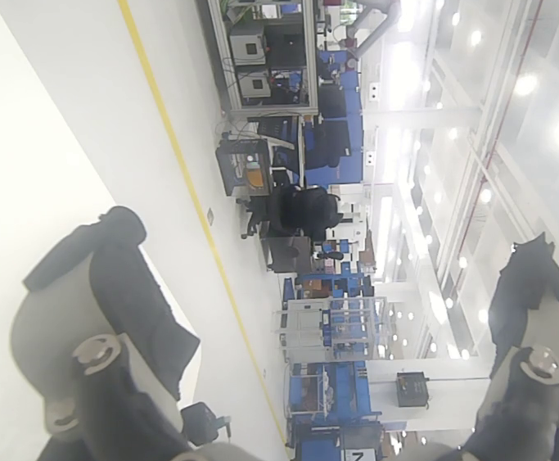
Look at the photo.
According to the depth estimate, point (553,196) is 16.8 feet from the camera.
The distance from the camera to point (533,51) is 17.5 feet.
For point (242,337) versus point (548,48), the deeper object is point (548,48).
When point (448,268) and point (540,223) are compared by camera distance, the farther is point (448,268).
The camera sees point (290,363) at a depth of 22.2 feet.
